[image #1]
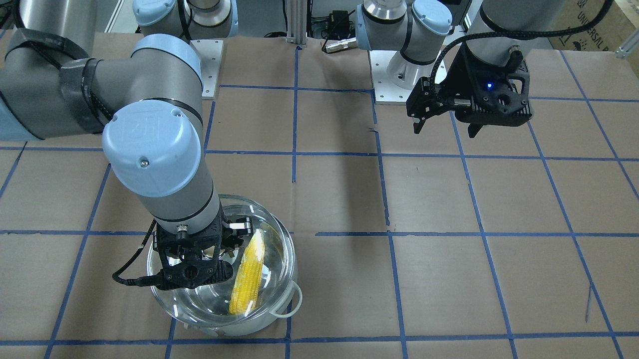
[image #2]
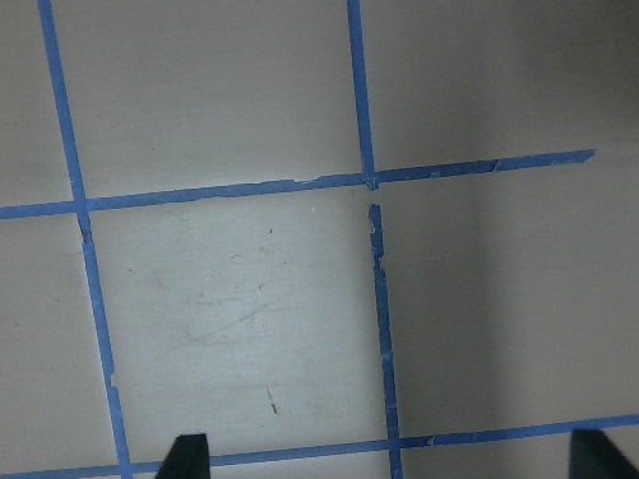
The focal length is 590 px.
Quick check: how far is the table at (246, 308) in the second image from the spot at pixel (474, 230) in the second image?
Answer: around 20.6 centimeters
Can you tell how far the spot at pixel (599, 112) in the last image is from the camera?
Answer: around 47.5 centimeters
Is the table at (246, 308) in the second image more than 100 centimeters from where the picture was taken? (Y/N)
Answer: N
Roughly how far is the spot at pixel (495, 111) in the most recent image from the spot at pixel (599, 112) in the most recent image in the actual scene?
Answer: around 8.5 centimeters
